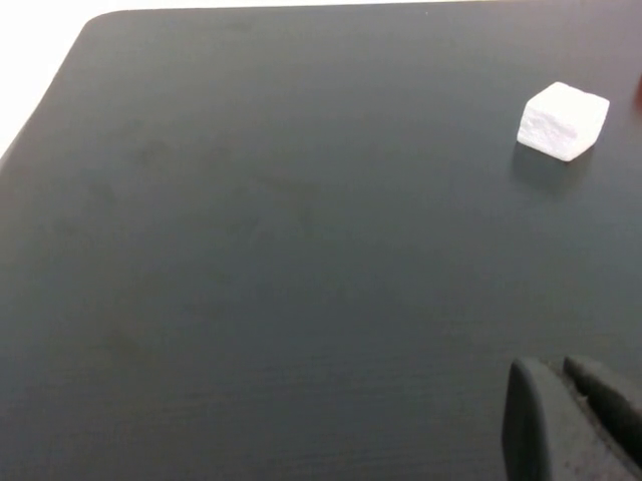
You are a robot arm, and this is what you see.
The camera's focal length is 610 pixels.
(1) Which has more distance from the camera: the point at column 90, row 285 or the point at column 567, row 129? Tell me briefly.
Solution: The point at column 567, row 129 sits farther back.
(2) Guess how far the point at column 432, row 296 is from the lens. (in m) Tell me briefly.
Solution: Looks like 0.276 m.
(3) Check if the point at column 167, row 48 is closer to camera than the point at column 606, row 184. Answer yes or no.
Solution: No
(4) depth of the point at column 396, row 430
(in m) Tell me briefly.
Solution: About 0.225 m.
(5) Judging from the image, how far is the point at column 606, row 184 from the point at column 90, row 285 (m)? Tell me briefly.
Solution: My estimate is 0.273 m.
